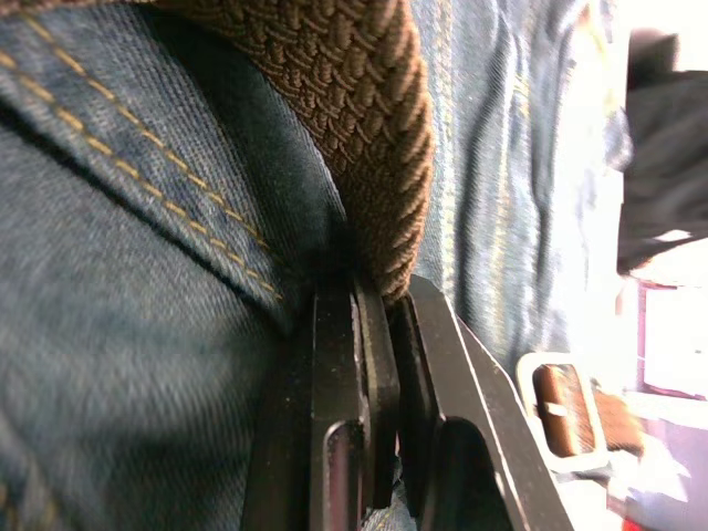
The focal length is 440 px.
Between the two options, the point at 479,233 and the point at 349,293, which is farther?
the point at 479,233

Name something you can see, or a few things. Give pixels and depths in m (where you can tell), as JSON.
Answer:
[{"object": "buckle", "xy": [564, 410]}, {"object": "belt", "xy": [365, 123], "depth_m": 0.067}, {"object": "shorts", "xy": [134, 354], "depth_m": 0.067}]

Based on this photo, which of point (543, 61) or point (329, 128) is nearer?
point (329, 128)

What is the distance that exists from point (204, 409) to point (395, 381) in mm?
34

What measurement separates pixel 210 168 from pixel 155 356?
0.033 meters

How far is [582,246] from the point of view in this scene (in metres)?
0.280

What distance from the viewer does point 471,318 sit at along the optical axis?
0.151m

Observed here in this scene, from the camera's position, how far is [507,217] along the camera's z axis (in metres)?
0.178

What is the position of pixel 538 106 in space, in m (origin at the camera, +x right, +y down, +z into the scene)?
(0.095, -0.078, 0.213)

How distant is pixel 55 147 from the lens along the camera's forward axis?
5.9 centimetres

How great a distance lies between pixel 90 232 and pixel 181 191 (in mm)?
15

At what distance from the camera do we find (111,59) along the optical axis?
0.063 metres

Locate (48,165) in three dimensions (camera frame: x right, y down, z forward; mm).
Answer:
(-41, -14, 59)

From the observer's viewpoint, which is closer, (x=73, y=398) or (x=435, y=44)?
(x=73, y=398)

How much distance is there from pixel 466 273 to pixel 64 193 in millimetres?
118

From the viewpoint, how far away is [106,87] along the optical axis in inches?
2.48

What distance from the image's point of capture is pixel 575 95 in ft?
0.842

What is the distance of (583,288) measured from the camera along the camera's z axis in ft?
0.922
